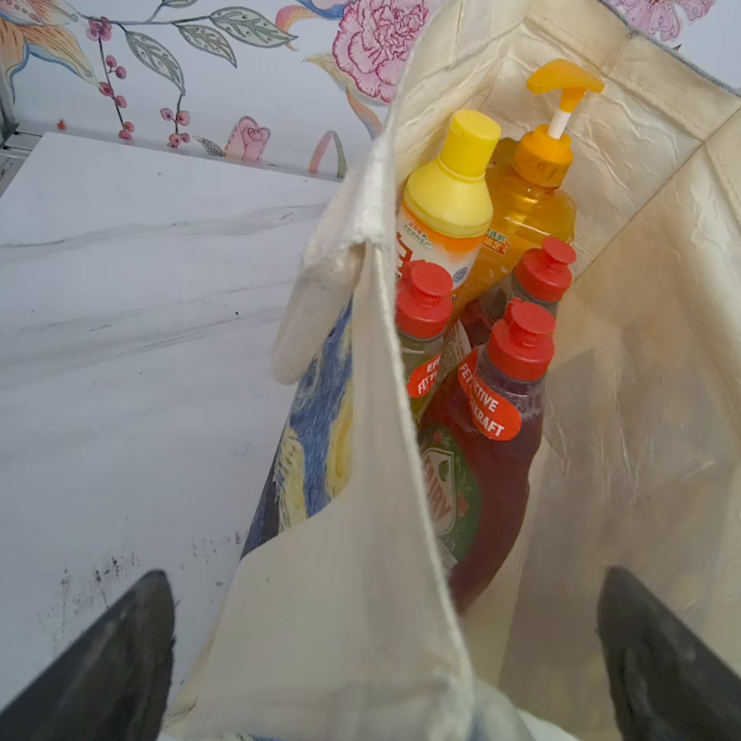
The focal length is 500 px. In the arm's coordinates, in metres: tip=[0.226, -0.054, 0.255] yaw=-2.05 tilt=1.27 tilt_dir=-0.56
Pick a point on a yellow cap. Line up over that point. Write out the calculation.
Yellow cap: at (472, 140)
Spot straight below the gripper: (389, 598)
Offset right in the picture ≈ 0.047 m
Offset up in the picture ≈ 0.211 m
Picture right, in the arm's axes = (cos(yaw), sin(yaw)) = (cos(-2.05), sin(-2.05)) = (-0.461, -0.887)
Picture up, in the arm's axes = (-sin(yaw), cos(yaw)) = (0.887, -0.461)
Move = offset right × picture right + offset up × picture up = 0.047 × (-0.461, -0.887) + 0.211 × (0.887, -0.461) = (0.165, -0.139) m
Target = tip + move = (0.226, -0.054) + (0.165, -0.139) = (0.391, -0.193) m
Length of the move = √(0.165² + (-0.139)²) = 0.216 m
Already lined up (within 0.02 m)? 0.216 ≥ 0.02, so no
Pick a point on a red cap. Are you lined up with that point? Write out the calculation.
Red cap: at (422, 288)
Spot straight below the gripper: (389, 598)
Offset right in the picture ≈ 0.027 m
Offset up in the picture ≈ 0.135 m
Picture right, in the arm's axes = (cos(yaw), sin(yaw)) = (cos(-2.05), sin(-2.05)) = (-0.461, -0.887)
Picture up, in the arm's axes = (-sin(yaw), cos(yaw)) = (0.887, -0.461)
Move = offset right × picture right + offset up × picture up = 0.027 × (-0.461, -0.887) + 0.135 × (0.887, -0.461) = (0.107, -0.086) m
Target = tip + move = (0.226, -0.054) + (0.107, -0.086) = (0.333, -0.140) m
Length of the move = √(0.107² + (-0.086)²) = 0.137 m
Lined up (within 0.02 m)? 0.137 ≥ 0.02, so no
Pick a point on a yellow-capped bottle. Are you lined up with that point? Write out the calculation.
Yellow-capped bottle: at (536, 211)
Spot straight below the gripper: (389, 598)
Offset right in the picture ≈ 0.112 m
Offset up in the picture ≈ 0.238 m
Picture right, in the arm's axes = (cos(yaw), sin(yaw)) = (cos(-2.05), sin(-2.05)) = (-0.461, -0.887)
Picture up, in the arm's axes = (-sin(yaw), cos(yaw)) = (0.887, -0.461)
Move = offset right × picture right + offset up × picture up = 0.112 × (-0.461, -0.887) + 0.238 × (0.887, -0.461) = (0.159, -0.209) m
Target = tip + move = (0.226, -0.054) + (0.159, -0.209) = (0.385, -0.263) m
Length of the move = √(0.159² + (-0.209)²) = 0.263 m
Lined up (within 0.02 m)? 0.263 ≥ 0.02, so no
